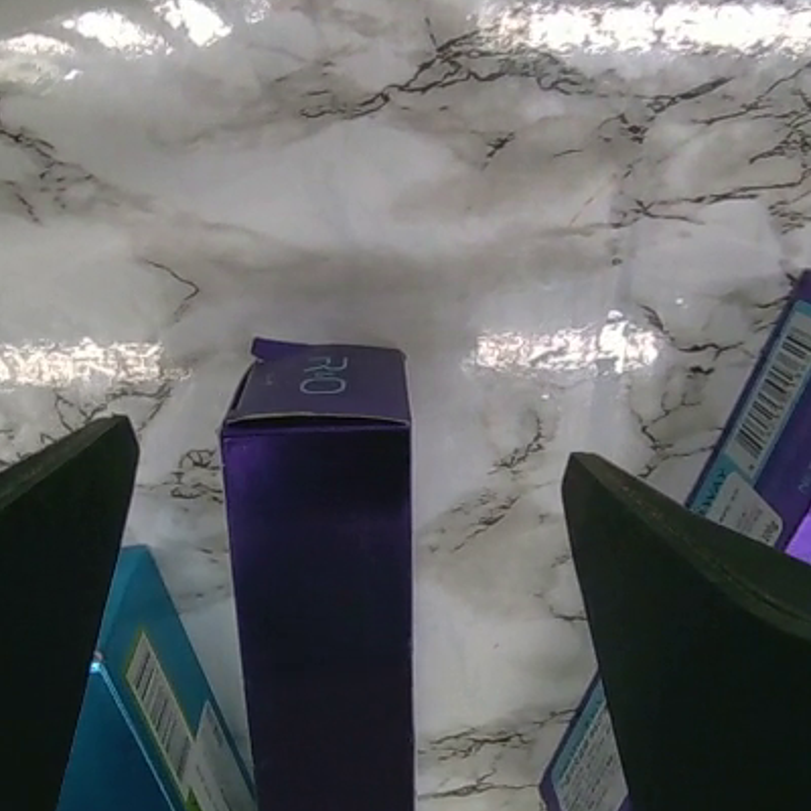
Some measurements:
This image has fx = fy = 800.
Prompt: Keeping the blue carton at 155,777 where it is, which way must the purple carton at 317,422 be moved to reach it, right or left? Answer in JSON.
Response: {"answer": "left"}

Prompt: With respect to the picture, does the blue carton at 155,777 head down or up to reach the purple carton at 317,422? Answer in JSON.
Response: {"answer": "up"}

